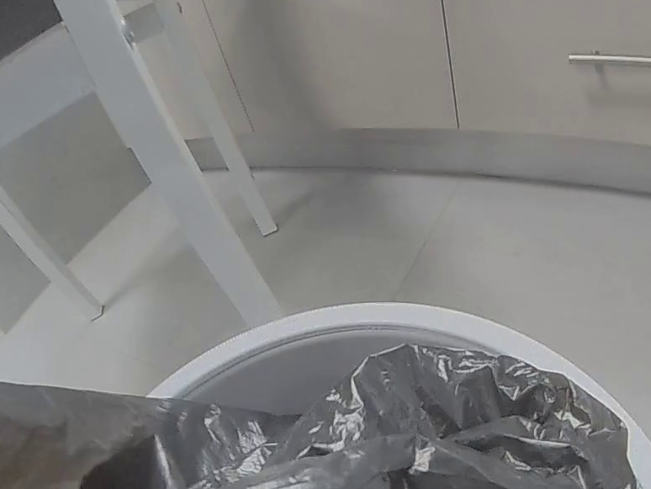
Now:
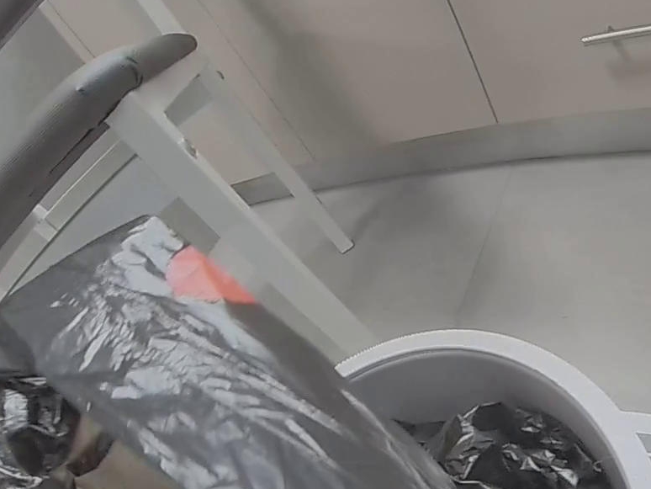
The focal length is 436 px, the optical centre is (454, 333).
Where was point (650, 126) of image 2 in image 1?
[609, 163]
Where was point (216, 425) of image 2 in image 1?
moved
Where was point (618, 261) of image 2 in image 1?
[562, 288]
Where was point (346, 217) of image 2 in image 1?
[276, 199]
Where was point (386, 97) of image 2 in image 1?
[347, 77]
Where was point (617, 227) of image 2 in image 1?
[564, 255]
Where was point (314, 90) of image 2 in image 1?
[273, 54]
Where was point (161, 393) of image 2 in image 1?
moved
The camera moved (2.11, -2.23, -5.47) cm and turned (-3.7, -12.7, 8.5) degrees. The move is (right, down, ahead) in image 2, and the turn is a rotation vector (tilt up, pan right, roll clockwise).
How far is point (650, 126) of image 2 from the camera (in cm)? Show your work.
Same point in image 1: (609, 163)
Lens distortion: too large to triangulate
Estimated depth ≈ 57.2 cm
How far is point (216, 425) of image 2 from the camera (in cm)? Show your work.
Same point in image 1: it moved, so can't triangulate
Estimated depth ≈ 8.0 cm
